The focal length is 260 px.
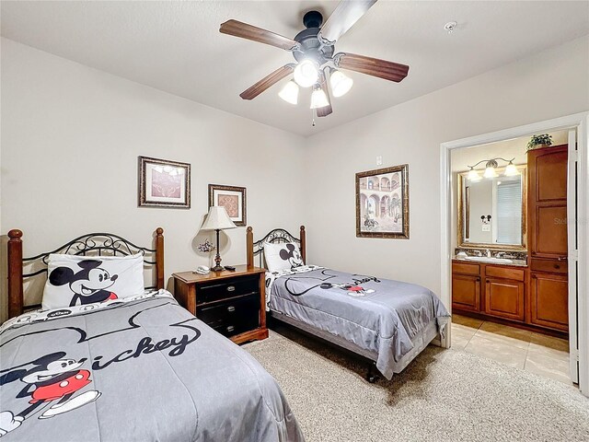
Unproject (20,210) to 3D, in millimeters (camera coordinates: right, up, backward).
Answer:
(-2152, 83, -2014)

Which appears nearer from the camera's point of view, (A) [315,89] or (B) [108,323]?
(B) [108,323]

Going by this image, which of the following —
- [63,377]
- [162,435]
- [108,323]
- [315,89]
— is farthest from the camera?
[315,89]

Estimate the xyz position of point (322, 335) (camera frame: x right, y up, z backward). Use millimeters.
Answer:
(273, -1115, -2494)

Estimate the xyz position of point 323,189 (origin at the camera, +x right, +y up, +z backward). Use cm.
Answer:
(45, 49, -398)

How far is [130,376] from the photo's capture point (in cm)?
106

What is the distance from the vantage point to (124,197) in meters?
2.52

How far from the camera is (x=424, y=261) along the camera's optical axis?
114 inches

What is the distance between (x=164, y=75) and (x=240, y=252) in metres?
2.12

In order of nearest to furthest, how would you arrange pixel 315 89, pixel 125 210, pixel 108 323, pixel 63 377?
pixel 63 377 < pixel 108 323 < pixel 315 89 < pixel 125 210

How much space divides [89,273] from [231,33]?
202cm

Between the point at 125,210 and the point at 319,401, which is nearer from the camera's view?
the point at 319,401

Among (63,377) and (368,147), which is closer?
(63,377)

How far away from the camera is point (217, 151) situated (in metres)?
3.21

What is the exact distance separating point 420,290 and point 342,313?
0.85 m

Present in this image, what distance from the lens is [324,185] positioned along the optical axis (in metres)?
3.96

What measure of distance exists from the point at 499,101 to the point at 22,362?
382cm

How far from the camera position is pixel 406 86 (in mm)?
2674

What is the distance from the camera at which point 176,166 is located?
284cm

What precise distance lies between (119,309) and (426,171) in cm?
317

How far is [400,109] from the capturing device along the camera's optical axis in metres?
3.06

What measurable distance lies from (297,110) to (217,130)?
104 centimetres

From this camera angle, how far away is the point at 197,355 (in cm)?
121
